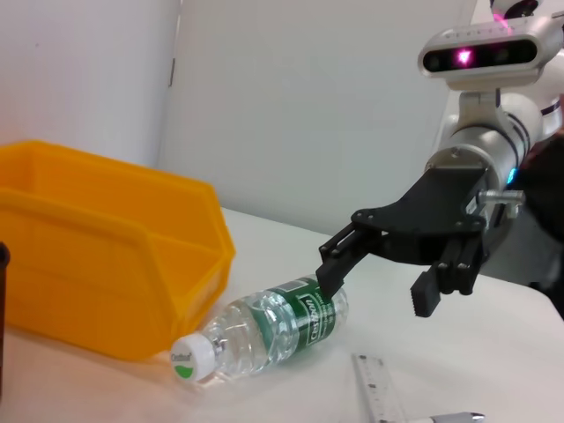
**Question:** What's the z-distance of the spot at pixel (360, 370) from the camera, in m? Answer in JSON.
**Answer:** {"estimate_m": 0.479}

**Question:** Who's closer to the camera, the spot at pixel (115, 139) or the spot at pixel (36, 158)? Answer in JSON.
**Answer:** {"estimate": "spot at pixel (36, 158)"}

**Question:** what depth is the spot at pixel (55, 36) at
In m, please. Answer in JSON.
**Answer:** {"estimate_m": 0.527}

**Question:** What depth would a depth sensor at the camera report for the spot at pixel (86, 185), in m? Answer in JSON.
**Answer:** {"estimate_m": 0.518}

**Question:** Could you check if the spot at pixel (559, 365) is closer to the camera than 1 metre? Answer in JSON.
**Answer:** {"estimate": true}

